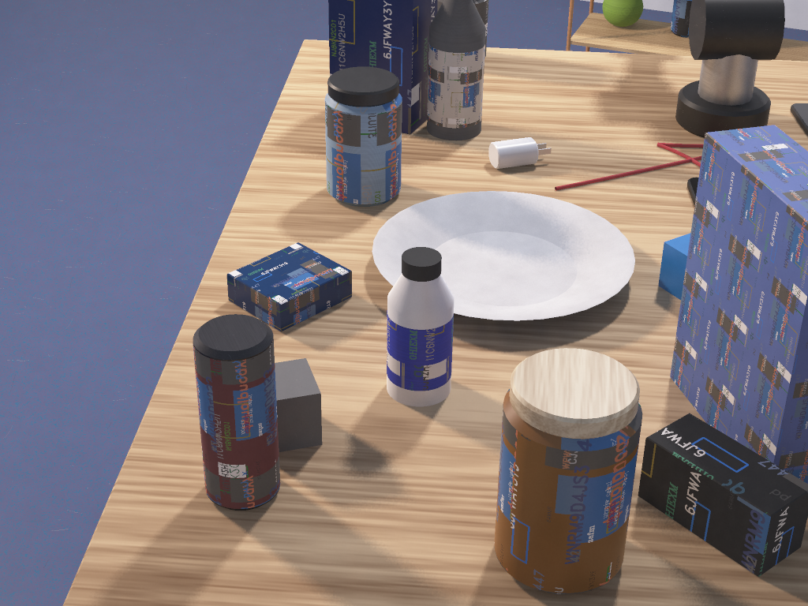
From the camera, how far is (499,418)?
1017mm

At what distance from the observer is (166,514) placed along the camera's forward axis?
918mm

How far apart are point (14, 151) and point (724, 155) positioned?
253.8 cm

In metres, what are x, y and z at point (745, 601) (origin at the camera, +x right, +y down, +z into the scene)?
(0.221, 0.193, 0.853)

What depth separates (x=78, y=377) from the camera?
2.374m

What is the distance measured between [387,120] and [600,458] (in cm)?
56.2

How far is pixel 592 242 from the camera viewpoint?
123.2 cm

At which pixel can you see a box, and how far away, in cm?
(724, 493), 87.0 cm

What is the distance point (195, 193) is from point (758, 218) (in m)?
2.226

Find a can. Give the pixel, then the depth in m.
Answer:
(237, 410), 0.872 m

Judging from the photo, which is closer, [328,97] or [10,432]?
[328,97]

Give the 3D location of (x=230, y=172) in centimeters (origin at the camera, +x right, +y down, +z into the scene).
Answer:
(-40.8, -30.6, 309.1)

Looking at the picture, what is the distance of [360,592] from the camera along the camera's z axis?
33.68 inches

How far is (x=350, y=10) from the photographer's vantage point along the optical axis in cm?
141.8

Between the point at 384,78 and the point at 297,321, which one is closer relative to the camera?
the point at 297,321

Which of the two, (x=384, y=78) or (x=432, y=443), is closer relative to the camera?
(x=432, y=443)

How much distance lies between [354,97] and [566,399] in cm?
53.8

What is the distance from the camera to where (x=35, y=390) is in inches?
92.03

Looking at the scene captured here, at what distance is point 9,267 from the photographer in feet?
8.876
